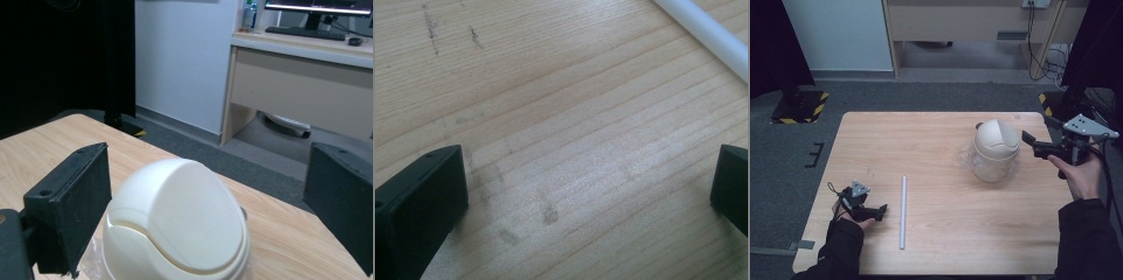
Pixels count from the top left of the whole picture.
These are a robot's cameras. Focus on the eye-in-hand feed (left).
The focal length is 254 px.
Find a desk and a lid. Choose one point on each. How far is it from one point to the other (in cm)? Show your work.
Desk: pixel (335, 64), depth ~ 116.8 cm
Lid: pixel (178, 228), depth ~ 18.8 cm
Offset in the image plane ~ 81.0 cm
Depth offset = 116.8 - 18.8 = 98.0 cm
Total distance = sqrt(offset in the image plane**2 + depth offset**2) = sqrt(81.0**2 + 98.0**2) = 127.1 cm
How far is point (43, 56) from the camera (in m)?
1.43
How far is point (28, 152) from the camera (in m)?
0.56
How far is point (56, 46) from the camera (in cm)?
146.8
